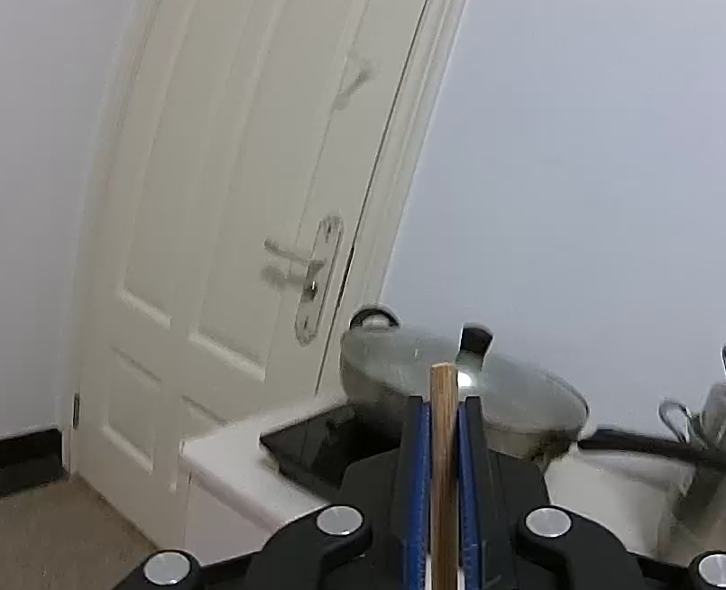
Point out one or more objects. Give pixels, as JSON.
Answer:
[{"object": "wooden chopstick", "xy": [441, 530]}]

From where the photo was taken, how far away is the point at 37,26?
113.0 cm

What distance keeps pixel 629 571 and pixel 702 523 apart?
0.57 m

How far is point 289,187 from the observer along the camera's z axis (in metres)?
1.10

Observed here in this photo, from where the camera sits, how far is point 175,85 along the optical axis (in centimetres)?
127.1

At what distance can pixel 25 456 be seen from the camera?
1482mm

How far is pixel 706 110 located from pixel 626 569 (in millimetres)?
879

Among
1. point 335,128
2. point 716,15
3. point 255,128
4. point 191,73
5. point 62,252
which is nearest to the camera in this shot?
point 716,15

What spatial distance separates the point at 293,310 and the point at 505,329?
0.42 meters

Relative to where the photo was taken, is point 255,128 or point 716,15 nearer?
point 716,15

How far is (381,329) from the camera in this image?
2.477 ft

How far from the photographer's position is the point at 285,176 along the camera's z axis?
110.3 centimetres

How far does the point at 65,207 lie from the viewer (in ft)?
4.61

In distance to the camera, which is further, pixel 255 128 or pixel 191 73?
pixel 191 73

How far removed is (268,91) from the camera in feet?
3.69

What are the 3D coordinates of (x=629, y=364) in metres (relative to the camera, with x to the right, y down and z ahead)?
(0.412, 0.113, 0.798)

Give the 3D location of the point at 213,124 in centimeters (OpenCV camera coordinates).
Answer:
(-34.9, -38.1, 120.4)

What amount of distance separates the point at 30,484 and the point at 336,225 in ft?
4.23
